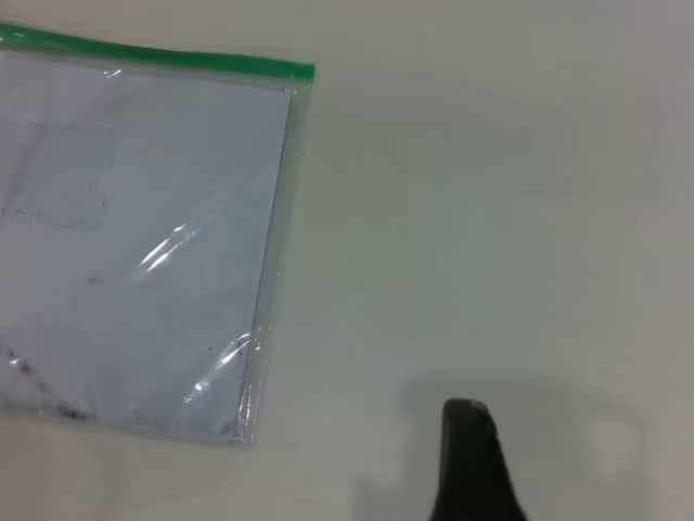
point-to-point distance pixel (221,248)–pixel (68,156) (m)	0.113
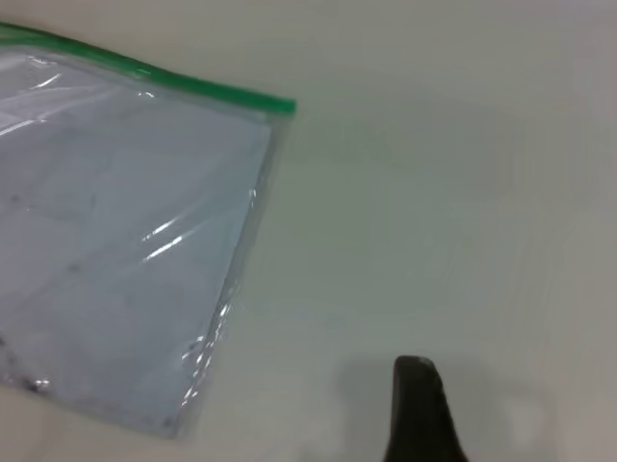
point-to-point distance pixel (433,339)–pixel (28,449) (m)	0.261
